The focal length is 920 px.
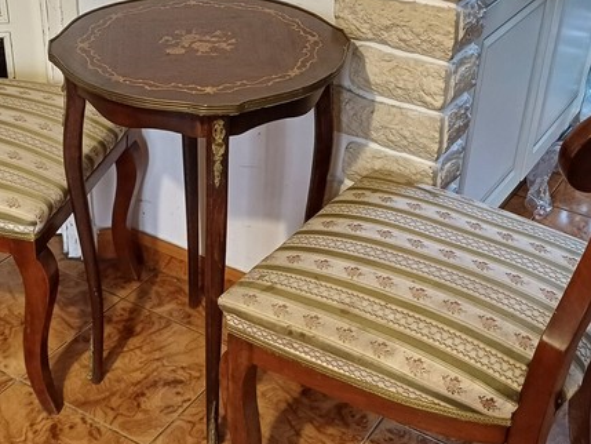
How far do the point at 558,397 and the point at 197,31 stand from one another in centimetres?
80

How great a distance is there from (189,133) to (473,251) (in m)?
0.45

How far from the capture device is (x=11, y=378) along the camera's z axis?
5.95 feet

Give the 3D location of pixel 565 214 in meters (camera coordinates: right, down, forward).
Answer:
(0.71, -0.02, 2.43)

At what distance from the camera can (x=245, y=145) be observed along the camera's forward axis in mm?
1863

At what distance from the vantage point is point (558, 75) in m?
2.35

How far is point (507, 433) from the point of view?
1.22 m

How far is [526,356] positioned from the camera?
1.19 metres

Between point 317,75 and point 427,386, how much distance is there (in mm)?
500

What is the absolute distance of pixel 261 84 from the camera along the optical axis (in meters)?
1.35

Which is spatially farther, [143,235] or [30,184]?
[143,235]

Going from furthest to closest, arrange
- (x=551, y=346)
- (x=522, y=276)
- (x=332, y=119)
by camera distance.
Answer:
1. (x=332, y=119)
2. (x=522, y=276)
3. (x=551, y=346)

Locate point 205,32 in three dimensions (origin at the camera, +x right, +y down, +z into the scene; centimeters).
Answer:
(-15, -32, 151)

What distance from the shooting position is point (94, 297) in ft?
5.64

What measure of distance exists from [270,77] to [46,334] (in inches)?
25.5

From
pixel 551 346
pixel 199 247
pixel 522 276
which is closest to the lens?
pixel 551 346

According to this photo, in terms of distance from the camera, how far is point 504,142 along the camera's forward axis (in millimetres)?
2116

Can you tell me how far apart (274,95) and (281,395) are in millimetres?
716

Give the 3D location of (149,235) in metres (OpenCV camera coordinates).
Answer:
(-0.34, 0.03, 2.15)

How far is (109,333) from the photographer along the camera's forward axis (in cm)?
195

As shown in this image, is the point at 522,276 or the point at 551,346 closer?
the point at 551,346

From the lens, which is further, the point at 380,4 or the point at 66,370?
the point at 66,370

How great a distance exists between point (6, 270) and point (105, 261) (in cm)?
23
